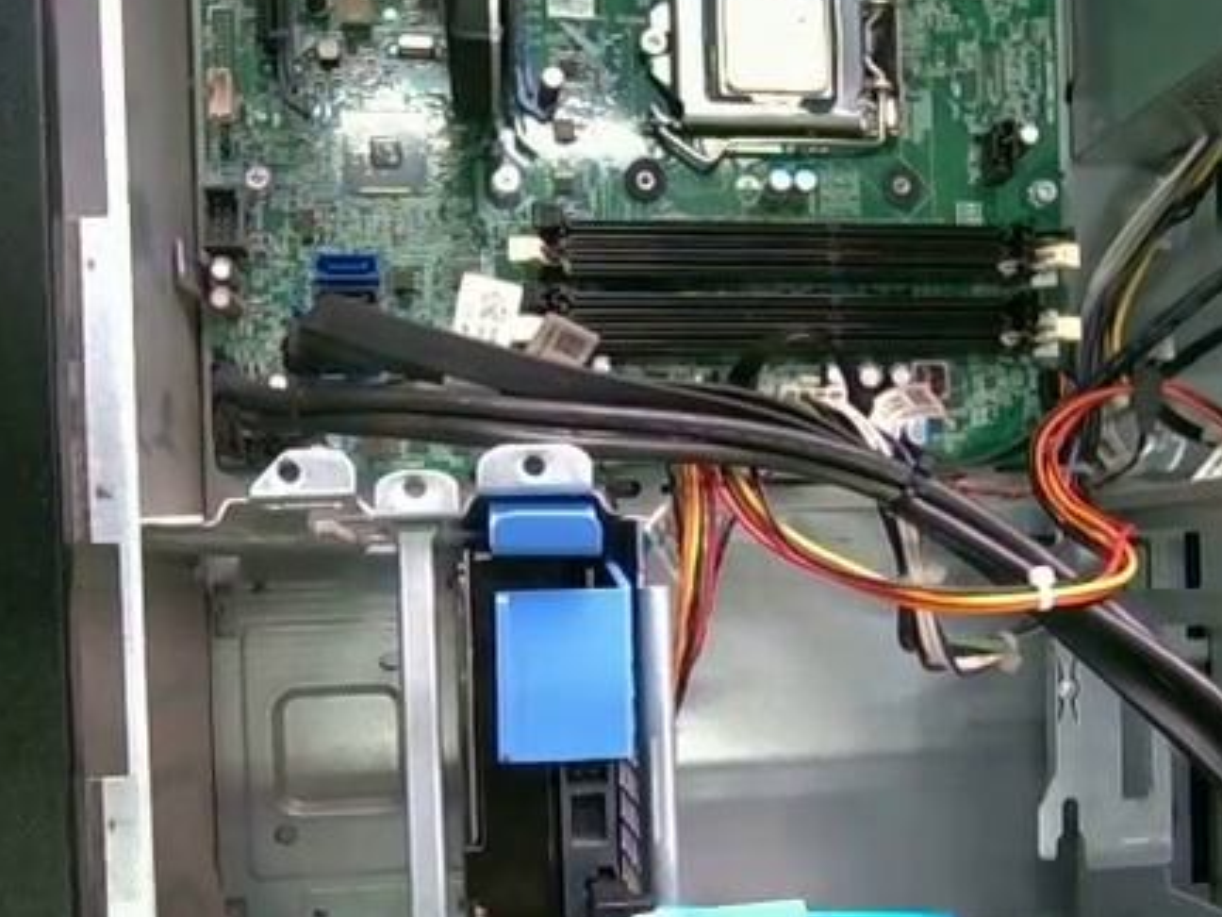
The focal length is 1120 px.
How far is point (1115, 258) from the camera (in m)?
0.329
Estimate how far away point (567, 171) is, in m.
0.313
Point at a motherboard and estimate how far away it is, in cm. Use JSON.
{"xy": [708, 137], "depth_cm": 31.8}
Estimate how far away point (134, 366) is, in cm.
15.5
